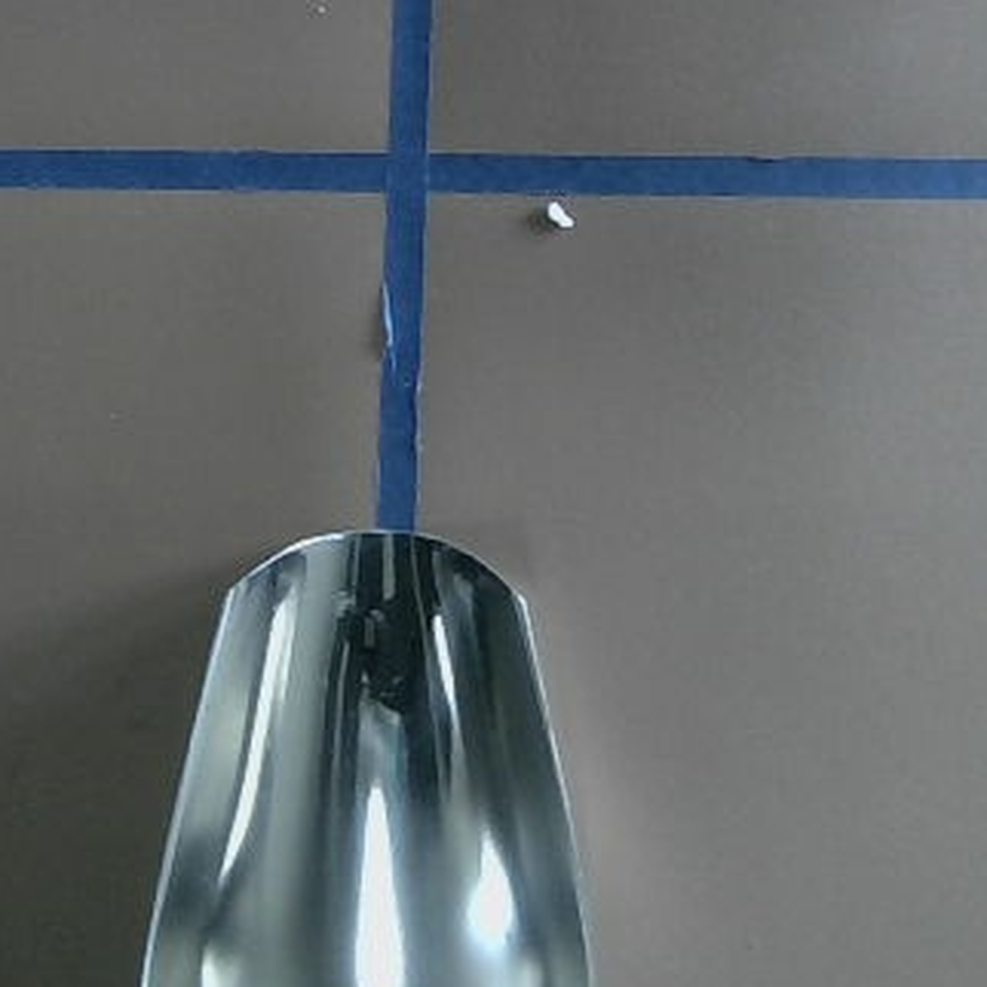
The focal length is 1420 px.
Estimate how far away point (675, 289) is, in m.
0.352
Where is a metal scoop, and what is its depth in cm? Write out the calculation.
Pixel: (372, 865)
Endpoints: (179, 803), (565, 803)
Size in pixels = 565 − 179 = 386 px
True size ≈ 8.7 cm
Distance from the camera = focal length × true size / size in pixels = 1420 × 8.7 / 386 = 32.0 cm
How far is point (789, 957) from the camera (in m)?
0.341
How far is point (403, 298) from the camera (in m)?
0.355
